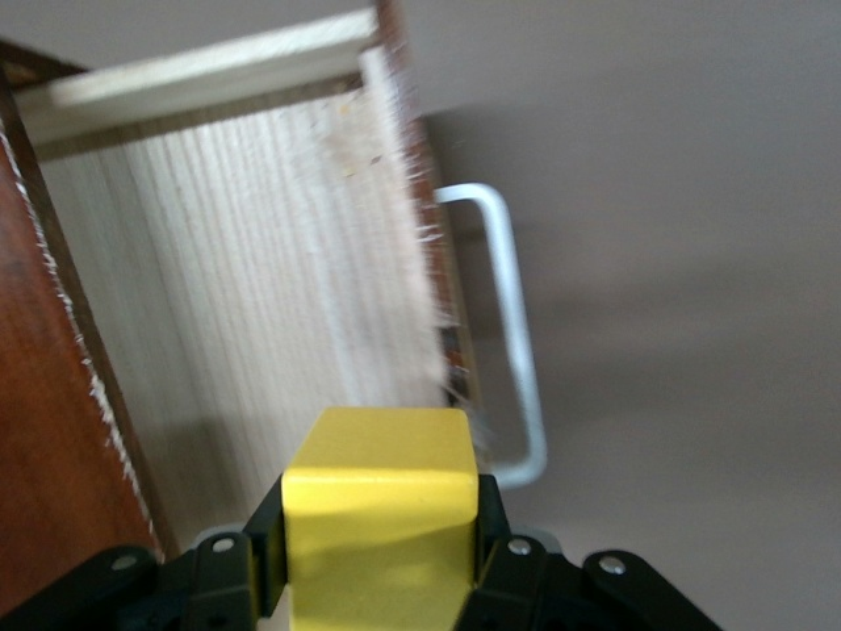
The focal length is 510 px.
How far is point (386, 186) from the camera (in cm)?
28.8
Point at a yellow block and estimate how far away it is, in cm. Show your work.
Position in the image: (381, 483)
Edge pixels: (285, 519), (475, 519)
Span in pixels = 475 - 285 = 190 px
True span: about 4.9 cm
Depth = focal length * true span / span in pixels = 510 * 4.9 / 190 = 13.2 cm
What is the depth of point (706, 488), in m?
0.438
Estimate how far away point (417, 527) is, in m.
0.131
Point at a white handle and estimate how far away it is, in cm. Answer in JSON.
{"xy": [513, 473], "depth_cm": 28.2}
